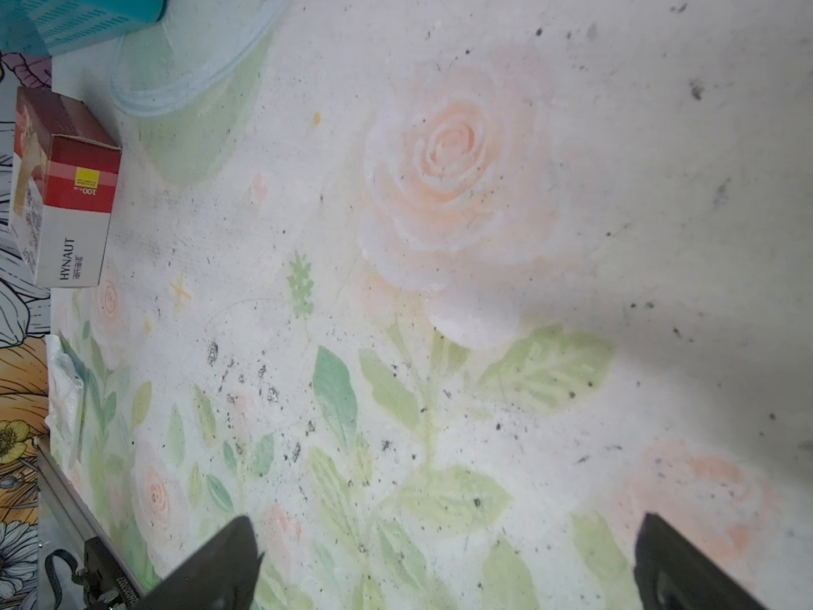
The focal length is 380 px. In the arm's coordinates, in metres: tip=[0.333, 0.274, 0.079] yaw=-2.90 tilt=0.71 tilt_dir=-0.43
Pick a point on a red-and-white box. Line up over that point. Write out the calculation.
Red-and-white box: at (64, 151)
Spot straight below the gripper: (535, 447)
Offset right in the picture ~ -0.373 m
Offset up in the picture ~ 0.165 m
Picture right, in the arm's axes = (cos(yaw), sin(yaw)) = (cos(-2.90), sin(-2.90)) = (-0.971, -0.239)
Picture up, in the arm's axes = (-sin(yaw), cos(yaw)) = (0.239, -0.971)
Move = offset right * picture right + offset up * picture up = -0.373 * (-0.971, -0.239) + 0.165 * (0.239, -0.971) = (0.402, -0.071) m
Goal = tip + move = (0.333, 0.274) + (0.402, -0.071) = (0.735, 0.203) m
Length of the move = sqrt(0.402**2 + (-0.071)**2) = 0.408 m
Already lined up (within 0.02 m)? 0.408 >= 0.02, so no
